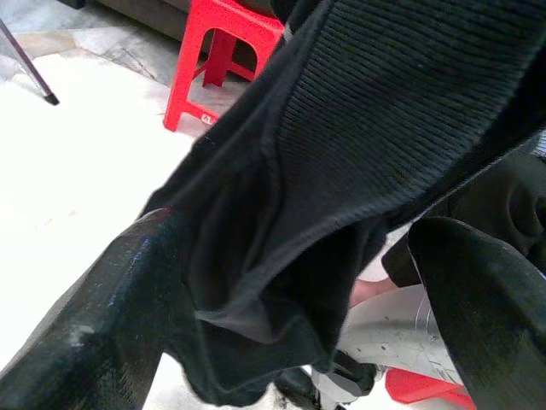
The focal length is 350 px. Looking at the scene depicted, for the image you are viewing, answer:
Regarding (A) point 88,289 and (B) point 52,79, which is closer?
(A) point 88,289

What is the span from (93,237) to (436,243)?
2.836ft

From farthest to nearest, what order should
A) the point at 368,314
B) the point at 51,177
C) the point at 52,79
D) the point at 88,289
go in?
1. the point at 52,79
2. the point at 51,177
3. the point at 368,314
4. the point at 88,289

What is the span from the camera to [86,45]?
1.208 m

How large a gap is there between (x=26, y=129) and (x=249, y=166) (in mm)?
1073

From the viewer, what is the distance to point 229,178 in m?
0.113

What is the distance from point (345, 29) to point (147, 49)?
144.2 cm

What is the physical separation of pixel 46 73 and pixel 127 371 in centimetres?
129.5

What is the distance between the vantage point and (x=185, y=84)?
100.7 cm

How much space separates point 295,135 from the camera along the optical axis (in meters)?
0.084

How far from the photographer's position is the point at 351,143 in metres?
0.076

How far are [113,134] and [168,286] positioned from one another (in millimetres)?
1059

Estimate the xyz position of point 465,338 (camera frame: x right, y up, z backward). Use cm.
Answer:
(4.1, -3.0, -7.5)

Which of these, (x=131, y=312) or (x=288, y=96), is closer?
(x=131, y=312)

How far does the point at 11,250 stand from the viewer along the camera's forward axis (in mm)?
729

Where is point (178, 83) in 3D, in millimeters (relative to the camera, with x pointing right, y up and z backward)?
(-289, 353, -1008)

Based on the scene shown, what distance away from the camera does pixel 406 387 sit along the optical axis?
0.807m

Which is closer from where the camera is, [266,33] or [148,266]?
[148,266]

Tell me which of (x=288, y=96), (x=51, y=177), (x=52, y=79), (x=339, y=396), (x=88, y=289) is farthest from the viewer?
(x=52, y=79)

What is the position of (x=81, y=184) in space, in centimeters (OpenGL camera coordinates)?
(-50.2, 4.7, -87.6)

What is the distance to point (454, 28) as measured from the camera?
60 millimetres

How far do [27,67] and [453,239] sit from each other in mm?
1176

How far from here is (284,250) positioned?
9.4cm
